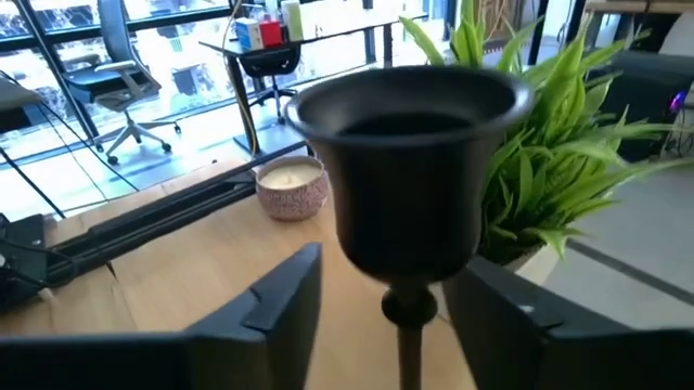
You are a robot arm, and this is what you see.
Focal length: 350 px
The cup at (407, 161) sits 0.054 m from the gripper's fingertips.
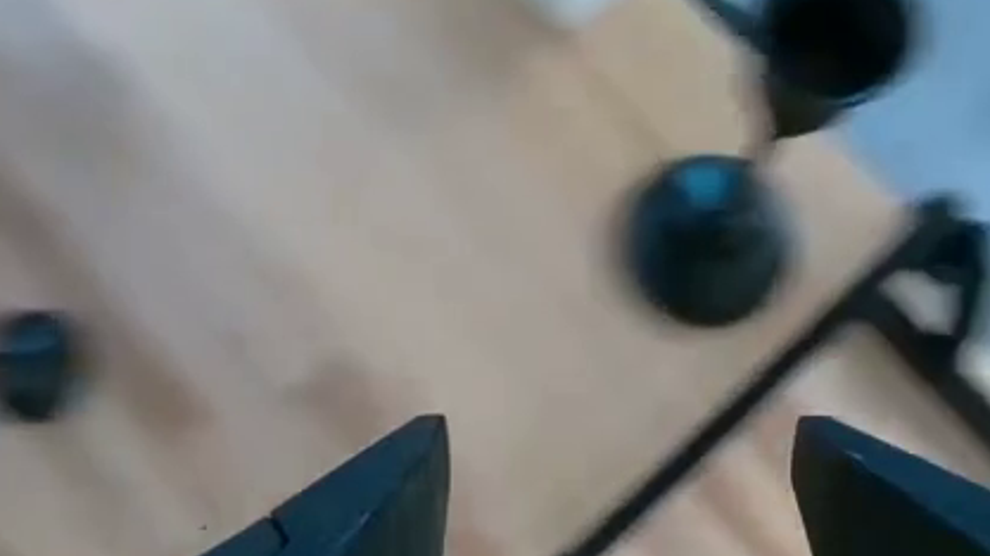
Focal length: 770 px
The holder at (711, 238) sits 0.201 m from the gripper's fingertips.
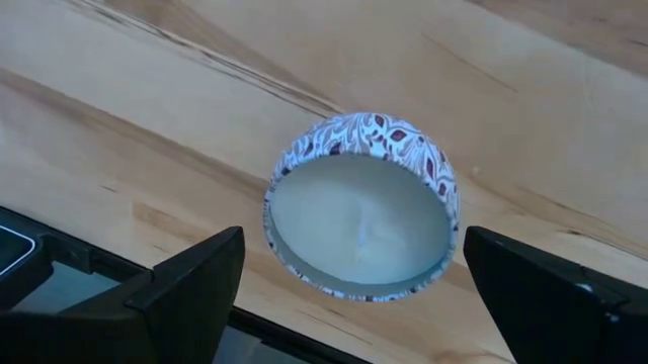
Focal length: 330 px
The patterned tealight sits 0.002 m from the gripper's fingertips.
